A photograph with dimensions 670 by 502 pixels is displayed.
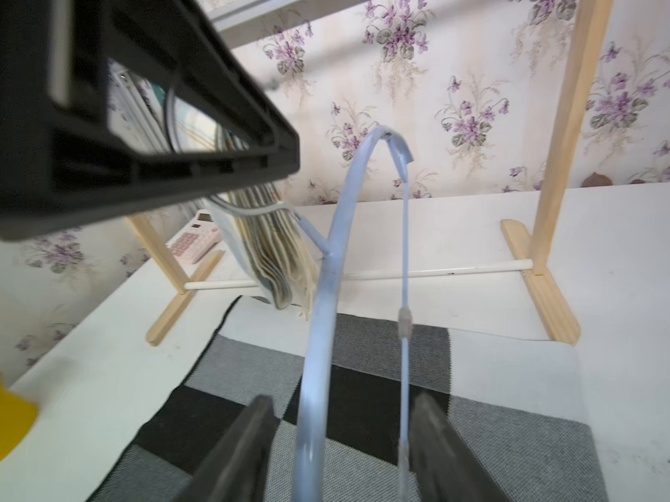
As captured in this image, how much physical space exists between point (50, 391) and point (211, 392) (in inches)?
12.23

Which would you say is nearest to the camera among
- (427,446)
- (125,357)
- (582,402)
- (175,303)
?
(427,446)

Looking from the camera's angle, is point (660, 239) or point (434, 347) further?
point (660, 239)

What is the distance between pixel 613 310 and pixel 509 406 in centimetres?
17.9

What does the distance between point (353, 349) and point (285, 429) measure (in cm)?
11.5

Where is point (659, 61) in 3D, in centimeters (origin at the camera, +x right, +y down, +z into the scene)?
(48.1, -26.3, 41.2)

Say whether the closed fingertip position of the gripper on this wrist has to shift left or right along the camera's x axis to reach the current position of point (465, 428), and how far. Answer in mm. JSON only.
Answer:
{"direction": "right", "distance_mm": 124}

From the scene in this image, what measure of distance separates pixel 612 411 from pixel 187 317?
0.57 meters

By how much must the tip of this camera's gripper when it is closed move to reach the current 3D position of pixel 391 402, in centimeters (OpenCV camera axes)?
(6.0, 10.1, 20.8)

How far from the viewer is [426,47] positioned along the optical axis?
0.49 metres

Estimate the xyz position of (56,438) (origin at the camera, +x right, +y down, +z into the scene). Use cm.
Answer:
(-37.9, 23.7, 38.5)

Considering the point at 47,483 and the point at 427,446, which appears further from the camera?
the point at 47,483

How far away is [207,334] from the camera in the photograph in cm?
45.7

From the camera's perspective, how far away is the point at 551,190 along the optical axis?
31.0cm

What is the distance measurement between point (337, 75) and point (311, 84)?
0.06 m

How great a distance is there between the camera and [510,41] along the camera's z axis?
452mm

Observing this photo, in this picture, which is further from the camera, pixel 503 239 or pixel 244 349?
pixel 503 239

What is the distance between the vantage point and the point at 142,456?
32.5cm

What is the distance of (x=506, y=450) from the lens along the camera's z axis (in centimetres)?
25.0

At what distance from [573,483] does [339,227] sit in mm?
281

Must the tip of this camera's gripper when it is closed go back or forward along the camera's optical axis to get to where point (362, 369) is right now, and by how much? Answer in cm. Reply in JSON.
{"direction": "forward", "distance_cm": 24.3}

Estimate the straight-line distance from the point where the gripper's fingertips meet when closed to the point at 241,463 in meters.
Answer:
0.04

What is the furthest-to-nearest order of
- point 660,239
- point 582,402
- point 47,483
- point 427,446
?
point 660,239 > point 47,483 > point 582,402 > point 427,446

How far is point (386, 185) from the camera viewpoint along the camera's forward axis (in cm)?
65.0

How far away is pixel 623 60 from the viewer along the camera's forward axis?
1.389ft

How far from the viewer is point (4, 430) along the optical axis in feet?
1.25

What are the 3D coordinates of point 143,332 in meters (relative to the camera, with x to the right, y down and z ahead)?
(-0.340, 0.135, 0.503)
